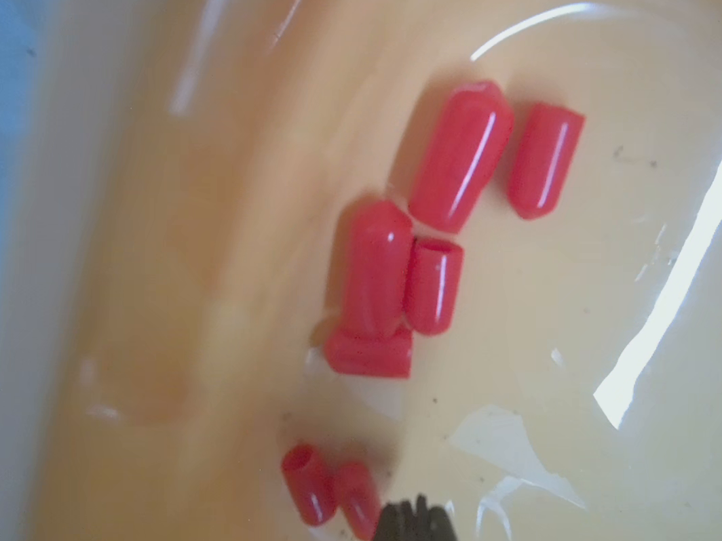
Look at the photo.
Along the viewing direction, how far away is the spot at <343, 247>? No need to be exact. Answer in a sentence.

Its depth is about 9 cm.

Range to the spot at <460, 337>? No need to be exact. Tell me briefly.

About 9 cm.

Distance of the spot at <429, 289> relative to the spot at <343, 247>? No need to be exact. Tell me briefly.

Roughly 2 cm in a straight line.

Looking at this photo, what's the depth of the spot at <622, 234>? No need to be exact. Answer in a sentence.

The depth is 8 cm.

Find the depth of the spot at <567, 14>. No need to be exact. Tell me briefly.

7 cm.

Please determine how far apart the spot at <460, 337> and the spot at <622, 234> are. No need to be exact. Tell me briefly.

Looks like 4 cm.

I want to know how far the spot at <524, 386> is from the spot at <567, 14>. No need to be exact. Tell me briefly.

About 7 cm.

